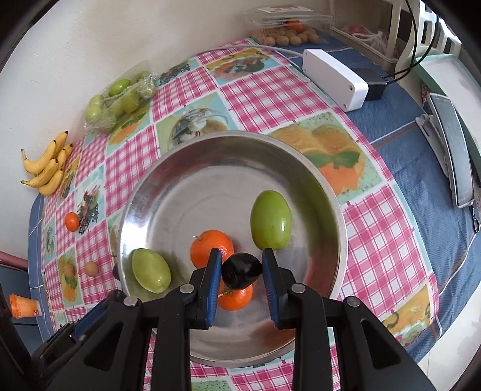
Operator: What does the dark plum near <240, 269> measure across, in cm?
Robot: 2.8 cm
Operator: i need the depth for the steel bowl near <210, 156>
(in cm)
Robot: 20.4 cm
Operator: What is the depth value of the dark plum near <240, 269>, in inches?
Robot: 4.5 in
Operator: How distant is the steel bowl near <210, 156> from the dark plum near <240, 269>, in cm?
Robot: 13.7 cm
